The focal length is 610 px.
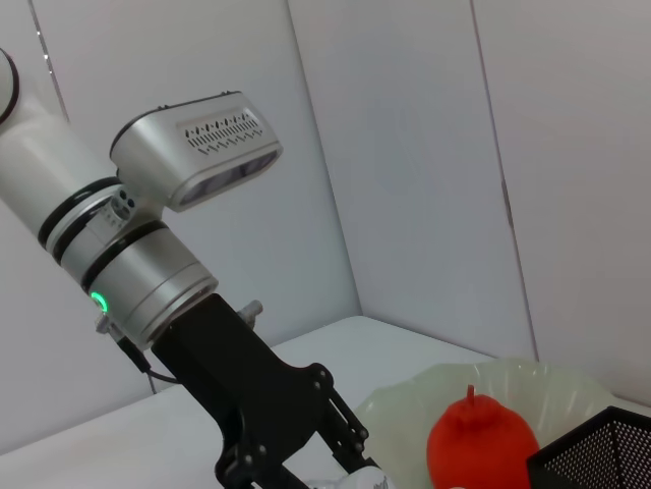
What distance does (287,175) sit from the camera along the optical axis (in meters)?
0.936

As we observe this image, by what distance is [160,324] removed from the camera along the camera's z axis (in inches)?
13.23

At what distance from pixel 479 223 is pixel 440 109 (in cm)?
13.0

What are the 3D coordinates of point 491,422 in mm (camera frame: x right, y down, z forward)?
(121, 134, 470)

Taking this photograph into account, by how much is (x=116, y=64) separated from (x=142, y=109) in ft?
0.209

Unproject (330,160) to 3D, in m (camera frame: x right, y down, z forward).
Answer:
(-0.004, -0.131, 0.937)

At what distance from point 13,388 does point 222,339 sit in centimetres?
58.6

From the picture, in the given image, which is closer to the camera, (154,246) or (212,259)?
(154,246)

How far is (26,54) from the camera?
30.08 inches

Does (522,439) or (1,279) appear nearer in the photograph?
(522,439)

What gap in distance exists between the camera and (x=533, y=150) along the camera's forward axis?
570mm

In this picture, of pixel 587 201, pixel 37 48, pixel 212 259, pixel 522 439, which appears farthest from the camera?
pixel 212 259

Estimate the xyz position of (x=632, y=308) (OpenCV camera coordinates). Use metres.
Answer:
(0.255, 0.053, 0.530)

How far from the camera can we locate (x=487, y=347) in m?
0.729

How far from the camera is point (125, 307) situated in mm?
339

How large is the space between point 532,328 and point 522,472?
0.223 m

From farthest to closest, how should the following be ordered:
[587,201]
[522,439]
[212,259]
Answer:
1. [212,259]
2. [587,201]
3. [522,439]

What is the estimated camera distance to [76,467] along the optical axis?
695mm

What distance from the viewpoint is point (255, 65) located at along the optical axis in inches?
35.22

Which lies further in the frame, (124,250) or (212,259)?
(212,259)

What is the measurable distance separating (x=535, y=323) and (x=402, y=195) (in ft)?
0.782

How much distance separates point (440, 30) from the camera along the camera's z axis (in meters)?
0.630

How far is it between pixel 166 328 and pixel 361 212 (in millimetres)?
586
